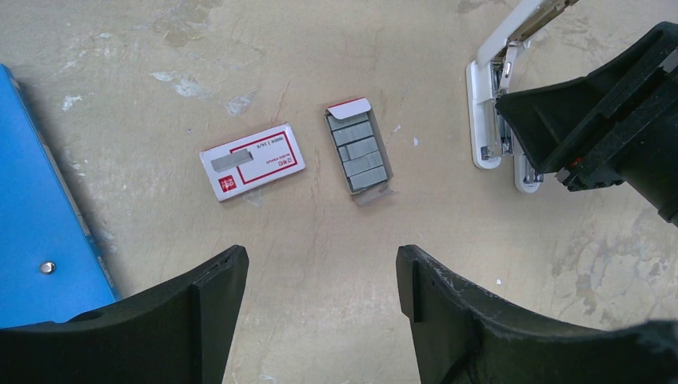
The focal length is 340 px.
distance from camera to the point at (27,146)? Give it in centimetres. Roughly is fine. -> Somewhere near 20 cm.
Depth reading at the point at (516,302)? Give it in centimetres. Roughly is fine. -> Looks like 35 cm.
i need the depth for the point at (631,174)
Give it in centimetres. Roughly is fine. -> It's about 20 cm away.
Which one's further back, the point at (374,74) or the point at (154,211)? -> The point at (374,74) is deeper.
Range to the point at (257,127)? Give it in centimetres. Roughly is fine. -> Close to 27 cm.
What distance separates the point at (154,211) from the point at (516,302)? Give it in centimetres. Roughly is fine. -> That's roughly 34 cm.
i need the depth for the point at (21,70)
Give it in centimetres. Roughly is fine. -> It's 22 cm away.
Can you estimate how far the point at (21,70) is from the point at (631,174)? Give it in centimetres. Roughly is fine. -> I get 38 cm.
